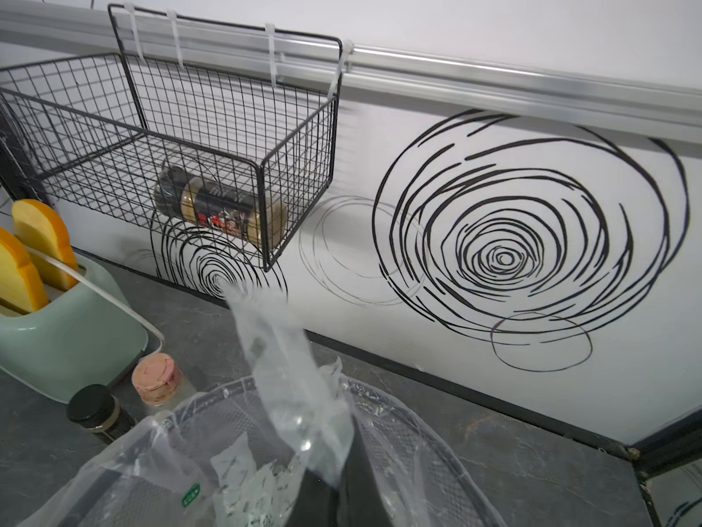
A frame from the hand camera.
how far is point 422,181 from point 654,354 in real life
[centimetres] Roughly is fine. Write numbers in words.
thirty-six centimetres
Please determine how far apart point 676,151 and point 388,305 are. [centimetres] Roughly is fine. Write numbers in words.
thirty-five centimetres
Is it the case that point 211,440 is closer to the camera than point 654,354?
yep
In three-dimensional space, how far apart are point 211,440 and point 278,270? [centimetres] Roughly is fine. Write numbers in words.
thirty-five centimetres
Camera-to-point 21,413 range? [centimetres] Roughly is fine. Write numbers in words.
forty centimetres
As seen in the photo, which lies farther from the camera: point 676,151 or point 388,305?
point 388,305
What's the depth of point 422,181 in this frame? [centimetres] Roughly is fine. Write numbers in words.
thirty-six centimetres
